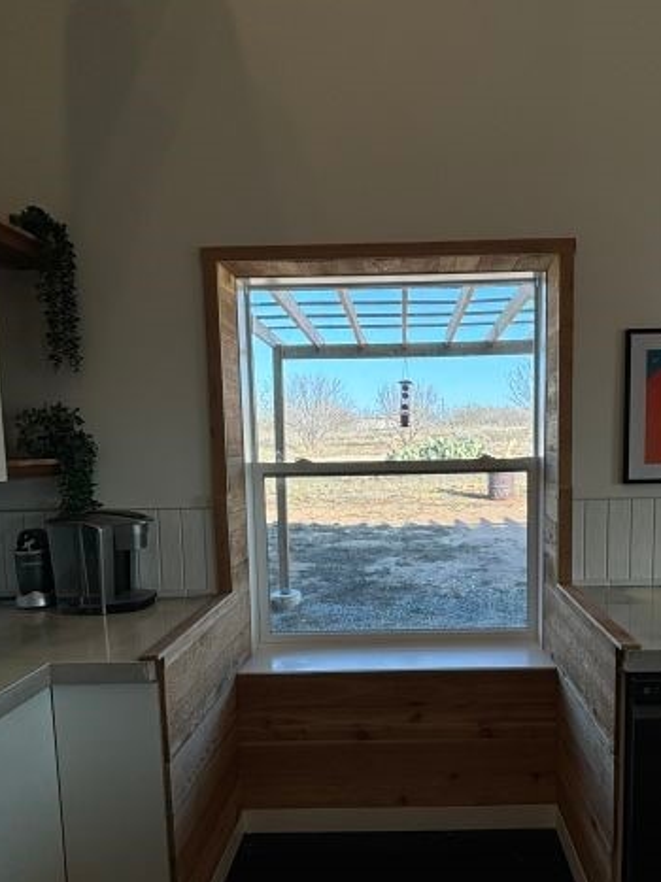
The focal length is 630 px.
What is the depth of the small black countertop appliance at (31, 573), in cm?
220.3
